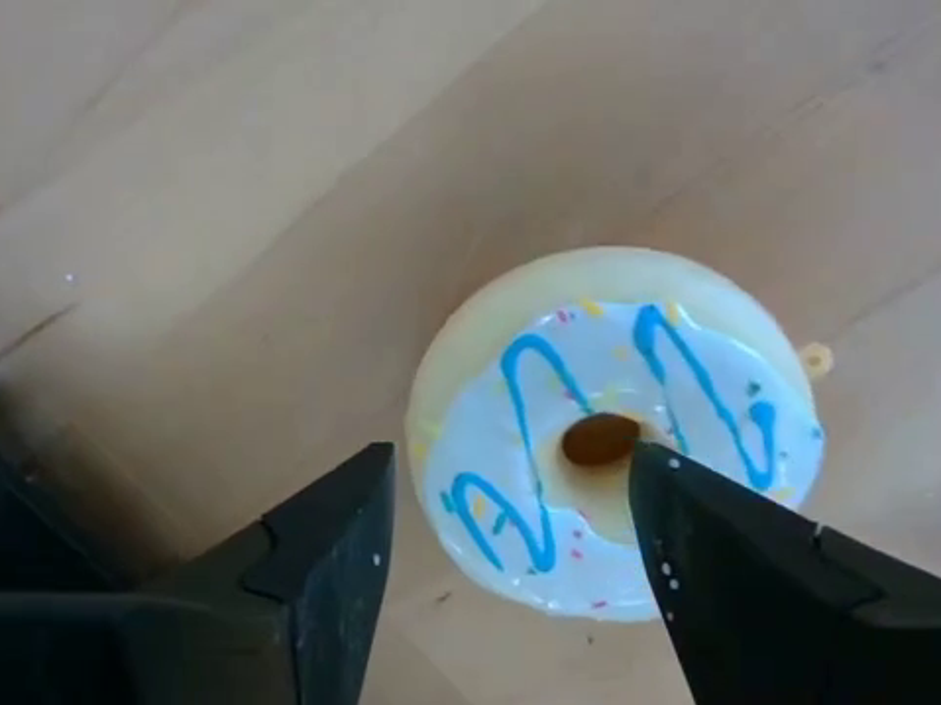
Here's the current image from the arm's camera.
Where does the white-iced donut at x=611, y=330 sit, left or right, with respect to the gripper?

Right, judging by the image.

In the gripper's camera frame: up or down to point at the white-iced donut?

Go up to aim at the white-iced donut.

